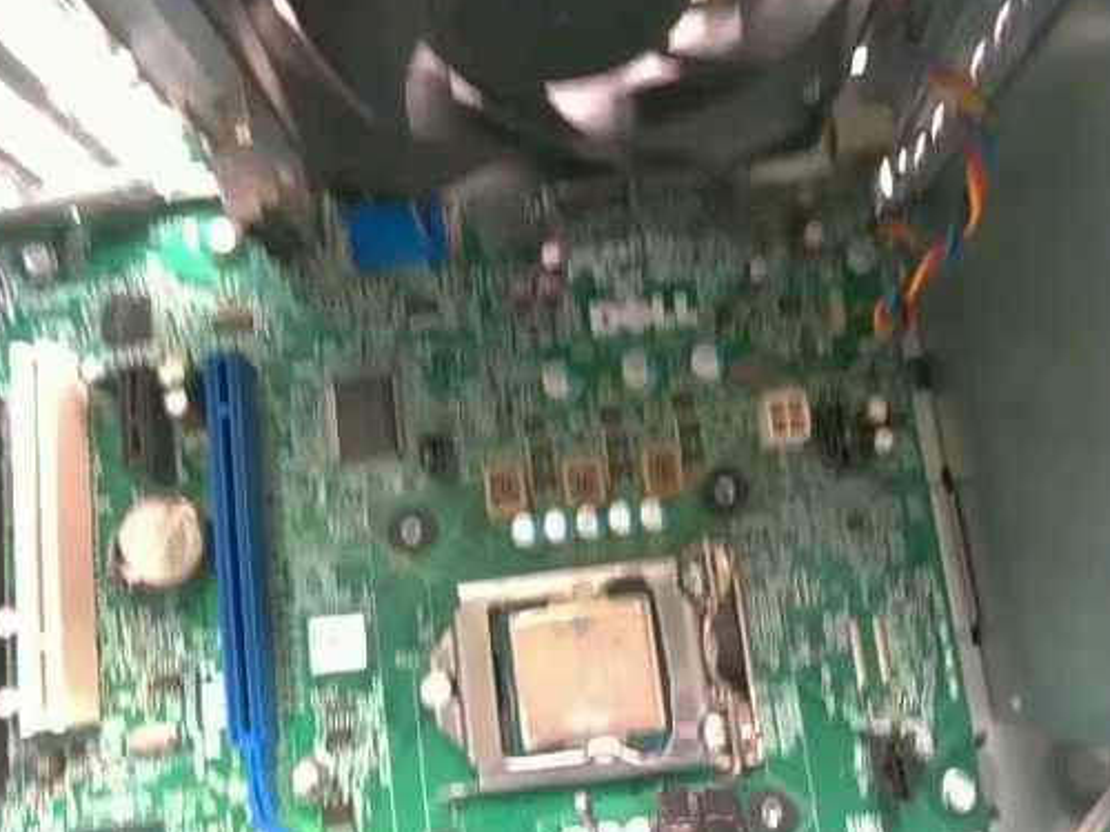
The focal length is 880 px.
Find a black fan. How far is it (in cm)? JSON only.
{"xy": [418, 107], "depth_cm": 15.7}
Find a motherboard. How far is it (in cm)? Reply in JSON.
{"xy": [356, 589], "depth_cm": 20.6}
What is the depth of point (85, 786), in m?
0.20
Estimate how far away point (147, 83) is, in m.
0.18
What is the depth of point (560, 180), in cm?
17.1
